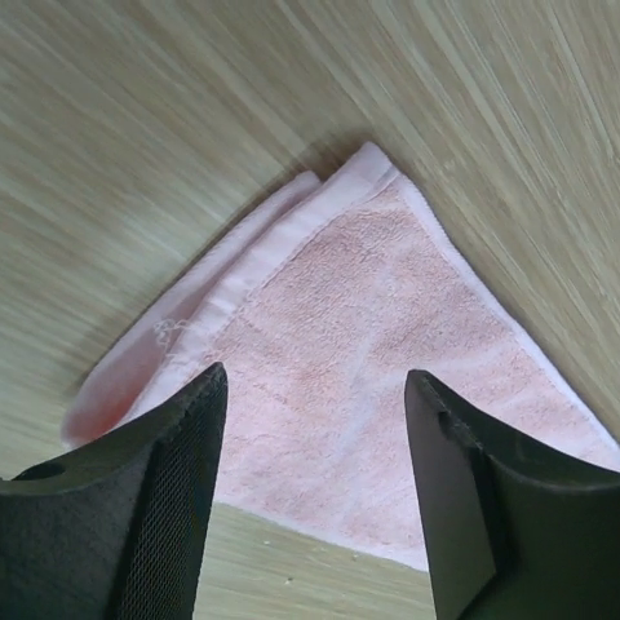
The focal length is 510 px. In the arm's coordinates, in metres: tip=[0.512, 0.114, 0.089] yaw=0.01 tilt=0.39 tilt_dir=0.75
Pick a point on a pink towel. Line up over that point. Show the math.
Pink towel: at (340, 289)
Spot straight below the gripper: (271, 260)
Error right in the image ≈ 0.029 m
Error up in the image ≈ -0.020 m
Image right, in the arm's axes = (cos(yaw), sin(yaw)) = (cos(0.01), sin(0.01)) = (1.000, 0.010)
Image up, in the arm's axes = (-sin(yaw), cos(yaw)) = (-0.010, 1.000)
Move = error right × image right + error up × image up = 0.029 × (1.000, 0.010) + (-0.020) × (-0.010, 1.000) = (0.029, -0.020) m
New position = tip + move = (0.512, 0.114) + (0.029, -0.020) = (0.541, 0.094) m
Distance to move = √(0.029² + (-0.020)²) = 0.035 m
Lined up before moving (within 0.02 m)? 0.035 ≥ 0.02, so no
